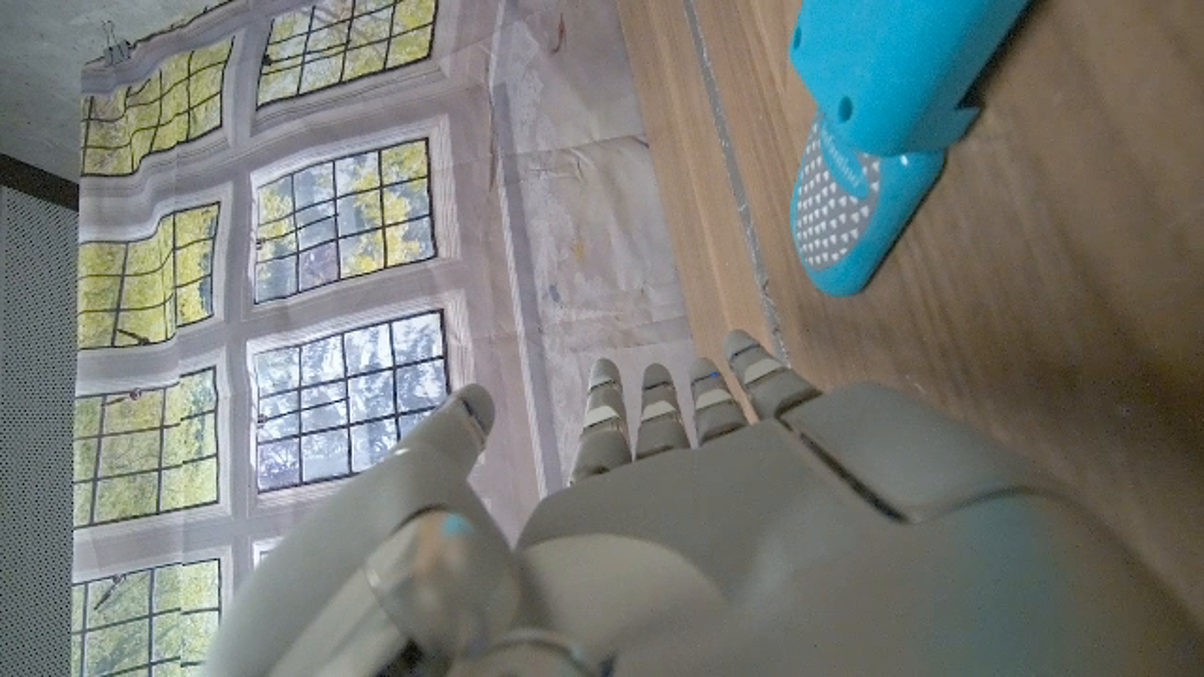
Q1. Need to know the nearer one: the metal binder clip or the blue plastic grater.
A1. The blue plastic grater.

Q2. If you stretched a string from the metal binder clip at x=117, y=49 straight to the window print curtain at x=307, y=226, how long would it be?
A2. ~55.5 cm.

